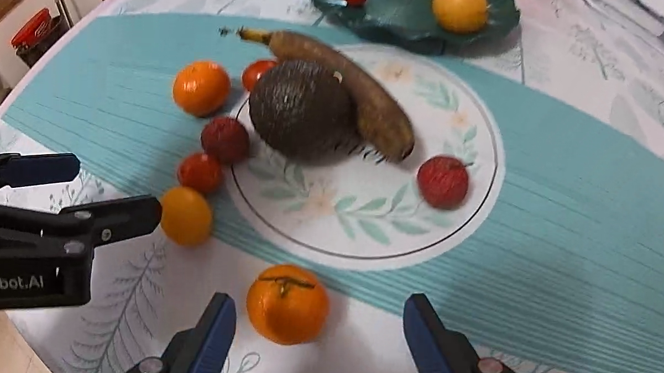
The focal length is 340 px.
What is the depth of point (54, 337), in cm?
17.2
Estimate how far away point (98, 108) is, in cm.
27.6
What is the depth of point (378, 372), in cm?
15.9
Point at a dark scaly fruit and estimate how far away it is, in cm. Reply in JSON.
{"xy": [301, 113], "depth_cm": 18.3}
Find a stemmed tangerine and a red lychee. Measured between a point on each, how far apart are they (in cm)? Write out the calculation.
Stemmed tangerine: at (287, 303), depth ≈ 14.6 cm
Red lychee: at (442, 182), depth ≈ 18.2 cm
Offset in the image plane ≈ 10.1 cm
Depth offset = 18.2 - 14.6 = 3.6 cm
Straight-line distance = √(offset in the image plane² + depth offset²) = √(10.1² + 3.6²) = 10.7 cm
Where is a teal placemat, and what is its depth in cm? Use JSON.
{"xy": [594, 217], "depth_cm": 18.6}
